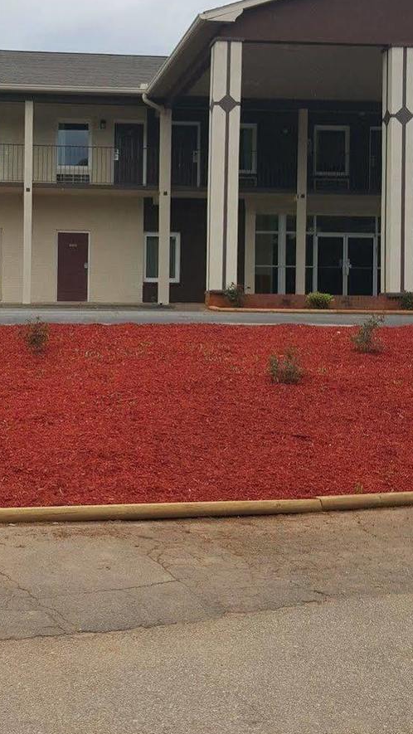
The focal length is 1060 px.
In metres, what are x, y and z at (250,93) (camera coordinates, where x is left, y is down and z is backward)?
(-1.30, -8.01, -30.88)

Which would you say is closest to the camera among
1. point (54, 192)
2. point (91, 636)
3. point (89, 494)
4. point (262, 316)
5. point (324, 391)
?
point (91, 636)

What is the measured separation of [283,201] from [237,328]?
17389 millimetres

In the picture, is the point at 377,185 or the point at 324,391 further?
the point at 377,185

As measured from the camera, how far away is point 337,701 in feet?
16.0

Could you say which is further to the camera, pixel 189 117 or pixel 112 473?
pixel 189 117

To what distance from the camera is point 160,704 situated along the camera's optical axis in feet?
15.5

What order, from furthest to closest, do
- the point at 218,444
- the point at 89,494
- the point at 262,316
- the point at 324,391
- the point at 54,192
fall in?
the point at 54,192 > the point at 262,316 > the point at 324,391 > the point at 218,444 > the point at 89,494

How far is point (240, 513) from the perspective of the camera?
8087 millimetres

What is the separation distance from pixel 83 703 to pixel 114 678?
0.32 m

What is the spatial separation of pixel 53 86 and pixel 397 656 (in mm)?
25430

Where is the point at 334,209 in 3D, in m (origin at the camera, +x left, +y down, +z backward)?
(-3.96, -4.90, -33.13)

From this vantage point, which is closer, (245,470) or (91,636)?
(91,636)

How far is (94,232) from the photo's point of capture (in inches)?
1230

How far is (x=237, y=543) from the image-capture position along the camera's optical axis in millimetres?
7376

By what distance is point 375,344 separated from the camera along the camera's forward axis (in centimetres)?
1389

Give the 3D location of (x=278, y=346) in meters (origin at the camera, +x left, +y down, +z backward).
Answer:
(-0.93, -0.28, -14.00)

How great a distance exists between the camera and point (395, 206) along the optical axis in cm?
2568

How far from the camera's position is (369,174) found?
32.9 metres

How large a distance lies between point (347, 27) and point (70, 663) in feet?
73.7

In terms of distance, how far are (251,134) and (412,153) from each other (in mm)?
7708

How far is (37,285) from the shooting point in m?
31.1

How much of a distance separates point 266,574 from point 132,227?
25.4 meters
